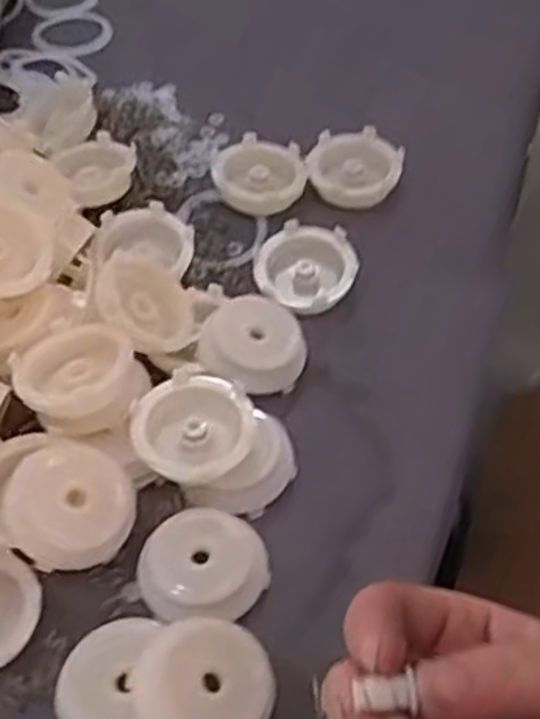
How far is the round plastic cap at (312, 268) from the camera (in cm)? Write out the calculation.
Opposite edges: (252, 268), (359, 268)
Actual size ≈ 5.8 cm
Apparent size = 359 − 252 = 107 px
Focal length ≈ 870 px
Depth = focal length × actual size ÷ apparent size = 870 × 5.8 ÷ 107 = 47.2 cm
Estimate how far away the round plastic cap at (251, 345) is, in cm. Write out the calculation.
Opposite edges: (196, 347), (307, 348)
Actual size ≈ 5.5 cm
Apparent size = √((307 − 196)² + (348 − 347)²) = 111 px
Depth = focal length × actual size ÷ apparent size = 870 × 5.5 ÷ 111 = 43.1 cm
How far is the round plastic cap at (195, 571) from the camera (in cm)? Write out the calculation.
Opposite edges: (136, 570), (270, 570)
Actual size ≈ 5.7 cm
Apparent size = 270 − 136 = 134 px
Depth = focal length × actual size ÷ apparent size = 870 × 5.7 ÷ 134 = 37.0 cm
